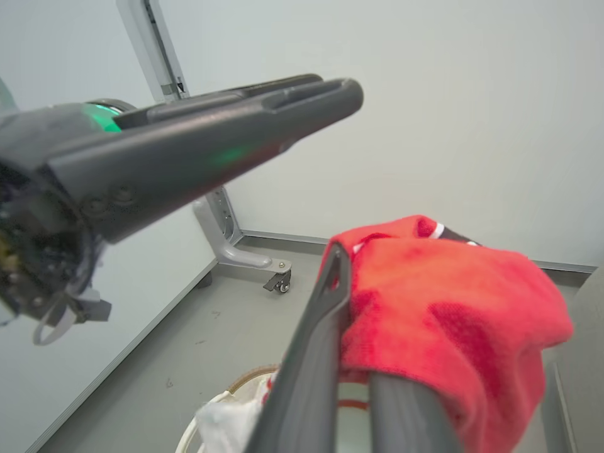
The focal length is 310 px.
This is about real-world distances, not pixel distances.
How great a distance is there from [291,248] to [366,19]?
633mm

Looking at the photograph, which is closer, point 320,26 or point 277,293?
point 320,26

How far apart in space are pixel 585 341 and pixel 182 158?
0.47 m

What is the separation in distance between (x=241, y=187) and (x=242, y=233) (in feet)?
0.56

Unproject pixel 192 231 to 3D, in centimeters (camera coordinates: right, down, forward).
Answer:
(-25.6, 1.3, 76.7)

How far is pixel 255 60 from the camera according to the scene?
2.083 ft

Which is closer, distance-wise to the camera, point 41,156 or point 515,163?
point 41,156

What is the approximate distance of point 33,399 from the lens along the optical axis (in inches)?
20.08

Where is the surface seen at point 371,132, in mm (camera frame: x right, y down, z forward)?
(142, -192, 616)

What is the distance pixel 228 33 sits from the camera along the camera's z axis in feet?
2.04

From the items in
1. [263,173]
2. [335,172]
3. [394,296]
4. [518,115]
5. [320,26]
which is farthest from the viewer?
[263,173]

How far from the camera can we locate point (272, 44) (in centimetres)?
60.0

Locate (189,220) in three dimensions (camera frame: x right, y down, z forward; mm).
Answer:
(-260, -14, 754)

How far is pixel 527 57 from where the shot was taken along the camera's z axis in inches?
17.26

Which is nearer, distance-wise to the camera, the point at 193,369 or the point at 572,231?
the point at 572,231

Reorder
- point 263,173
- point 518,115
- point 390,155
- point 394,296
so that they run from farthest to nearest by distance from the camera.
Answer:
1. point 263,173
2. point 390,155
3. point 518,115
4. point 394,296

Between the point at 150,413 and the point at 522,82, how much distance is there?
2.920 feet

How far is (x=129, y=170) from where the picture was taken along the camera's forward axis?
0.272ft

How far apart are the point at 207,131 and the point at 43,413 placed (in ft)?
2.19

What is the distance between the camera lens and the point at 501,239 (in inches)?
24.35

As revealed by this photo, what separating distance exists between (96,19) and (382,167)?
0.57 m

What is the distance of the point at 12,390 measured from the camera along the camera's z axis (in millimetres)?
484

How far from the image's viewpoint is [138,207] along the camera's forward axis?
3.48 inches
